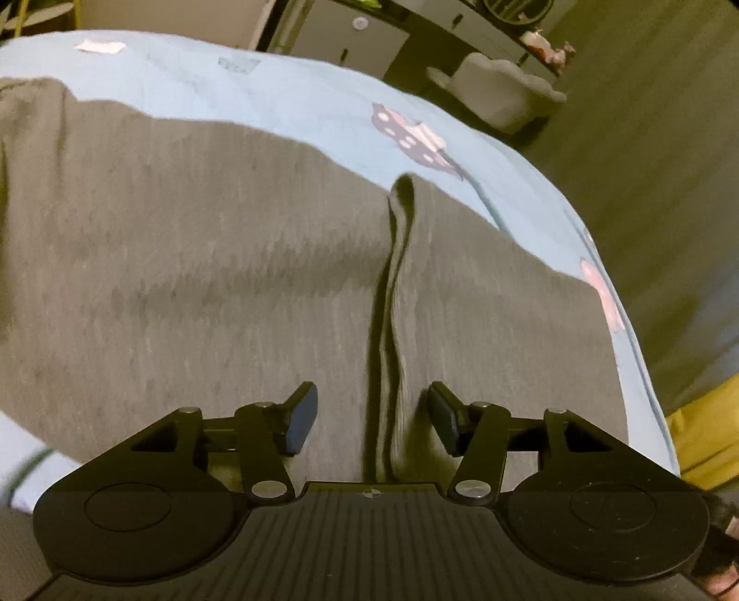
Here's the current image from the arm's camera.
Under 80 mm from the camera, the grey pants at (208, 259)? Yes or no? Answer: no
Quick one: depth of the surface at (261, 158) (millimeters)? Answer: 206 mm
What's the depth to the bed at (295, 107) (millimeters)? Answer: 320 mm
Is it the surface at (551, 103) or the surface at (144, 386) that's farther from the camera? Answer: the surface at (551, 103)
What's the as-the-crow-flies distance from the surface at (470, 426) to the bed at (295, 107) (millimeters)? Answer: 350 mm
